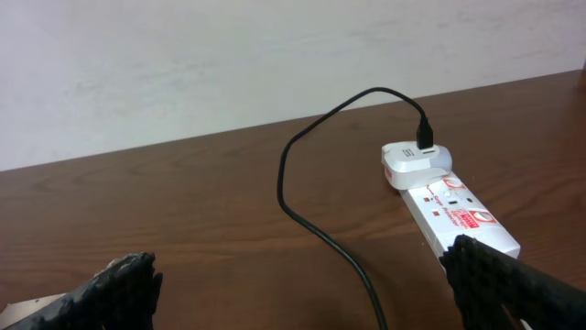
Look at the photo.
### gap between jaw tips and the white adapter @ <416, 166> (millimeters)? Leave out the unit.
271

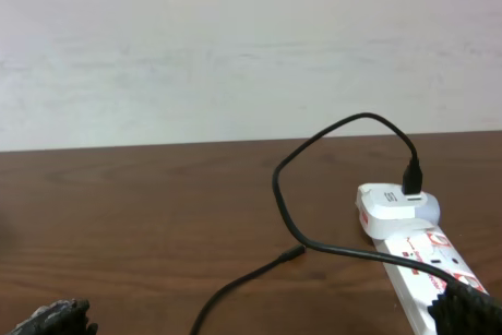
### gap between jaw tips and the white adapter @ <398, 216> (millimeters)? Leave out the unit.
270

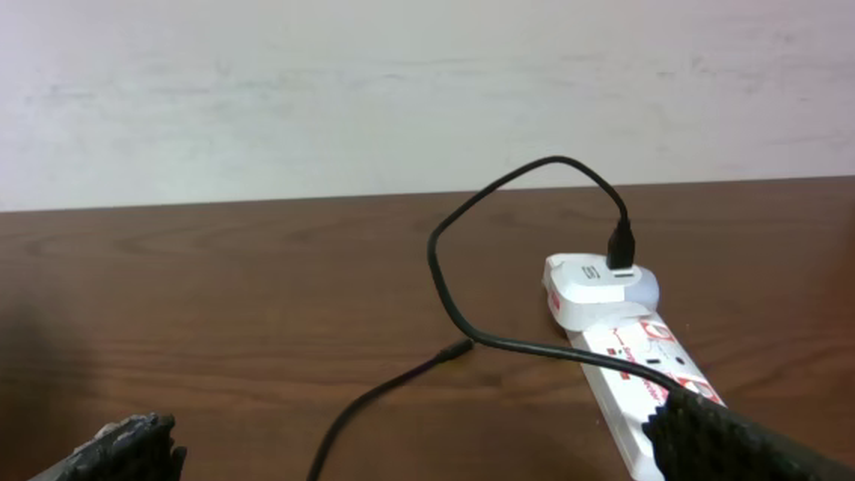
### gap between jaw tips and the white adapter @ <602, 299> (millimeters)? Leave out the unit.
271

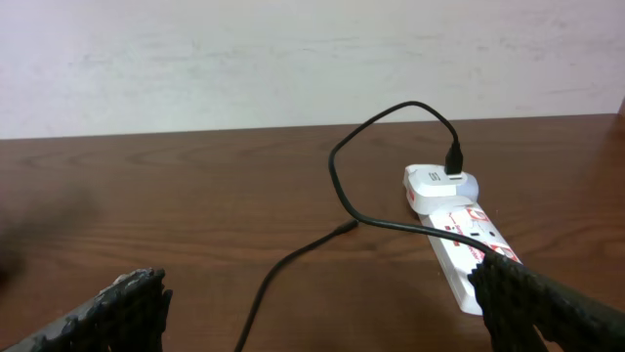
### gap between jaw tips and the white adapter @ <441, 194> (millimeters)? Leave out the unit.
271

